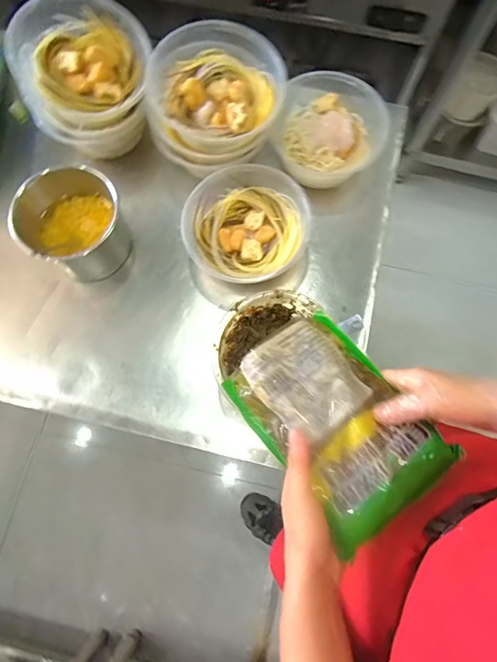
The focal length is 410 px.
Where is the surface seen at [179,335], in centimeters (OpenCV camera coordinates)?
(-9.6, 0.7, 57.6)

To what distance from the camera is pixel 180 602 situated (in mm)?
1197

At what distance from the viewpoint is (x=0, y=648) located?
3.357ft

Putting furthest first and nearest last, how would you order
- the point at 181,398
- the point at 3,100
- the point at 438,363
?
the point at 438,363 > the point at 3,100 > the point at 181,398

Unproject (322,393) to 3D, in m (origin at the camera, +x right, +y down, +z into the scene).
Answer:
(0.069, 0.058, 0.384)

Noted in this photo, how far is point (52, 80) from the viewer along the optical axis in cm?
54.8

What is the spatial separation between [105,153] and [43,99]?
11.4 cm

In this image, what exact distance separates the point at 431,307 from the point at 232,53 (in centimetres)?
115.9

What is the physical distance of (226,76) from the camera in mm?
554

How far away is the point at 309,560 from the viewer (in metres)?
0.326

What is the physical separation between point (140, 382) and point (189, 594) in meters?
0.959

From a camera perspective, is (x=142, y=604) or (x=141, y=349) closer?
(x=141, y=349)

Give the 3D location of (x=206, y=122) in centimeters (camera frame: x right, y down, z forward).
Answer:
(-5.5, -27.4, 54.2)

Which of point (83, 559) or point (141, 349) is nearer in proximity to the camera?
point (141, 349)

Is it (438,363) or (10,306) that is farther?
(438,363)

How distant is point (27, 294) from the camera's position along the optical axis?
1.951ft

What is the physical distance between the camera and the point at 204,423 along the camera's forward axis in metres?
0.542

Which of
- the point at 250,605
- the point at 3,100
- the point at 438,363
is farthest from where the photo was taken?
the point at 438,363

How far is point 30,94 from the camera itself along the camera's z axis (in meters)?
0.540

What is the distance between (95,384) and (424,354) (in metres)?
1.189

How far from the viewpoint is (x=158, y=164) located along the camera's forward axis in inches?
26.08

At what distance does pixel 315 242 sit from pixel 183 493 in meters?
0.966

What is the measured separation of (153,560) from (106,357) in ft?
3.071
